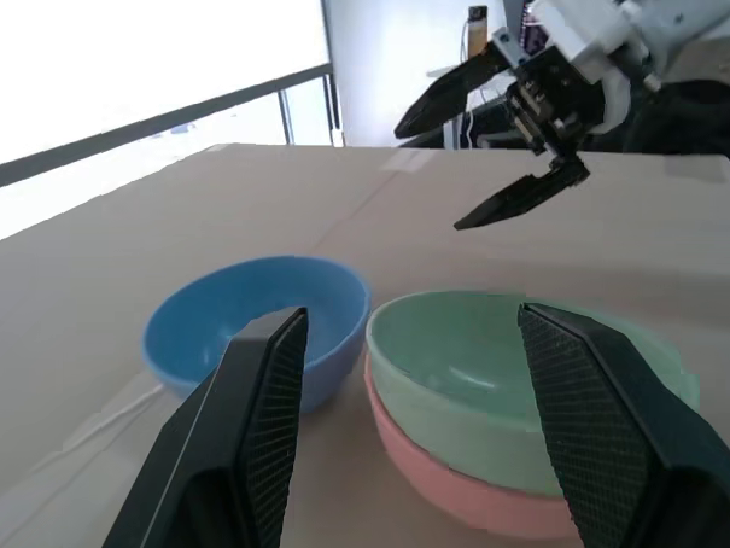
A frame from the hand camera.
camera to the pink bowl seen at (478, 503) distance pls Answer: 18.6 cm, roughly.
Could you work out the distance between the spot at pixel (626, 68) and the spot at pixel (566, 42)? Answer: It's about 3.0 cm.
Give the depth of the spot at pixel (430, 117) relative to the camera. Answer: Its depth is about 29.4 cm.
